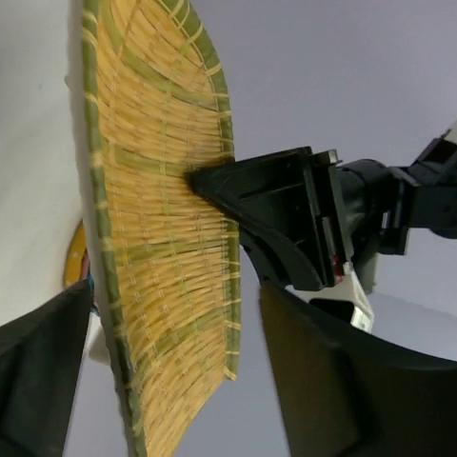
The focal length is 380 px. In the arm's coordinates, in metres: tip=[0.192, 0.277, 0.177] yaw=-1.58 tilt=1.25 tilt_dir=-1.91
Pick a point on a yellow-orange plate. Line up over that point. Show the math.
Yellow-orange plate: at (71, 260)
Where the gripper would land: left of the picture
Error right in the picture: about 0.081 m
Error up in the picture: about -0.345 m
Picture right, in the arm's axes = (cos(yaw), sin(yaw)) = (cos(-1.58), sin(-1.58)) = (-0.009, -1.000)
Picture up, in the arm's axes = (-sin(yaw), cos(yaw)) = (1.000, -0.009)
Move = error right * picture right + error up * picture up = 0.081 * (-0.009, -1.000) + (-0.345) * (1.000, -0.009) = (-0.346, -0.078) m
Goal = tip + move = (0.192, 0.277) + (-0.346, -0.078) = (-0.154, 0.199) m
Distance to move = sqrt((-0.346)^2 + (-0.078)^2) = 0.355 m
Lined up to begin with (within 0.02 m)? 0.355 >= 0.02, so no
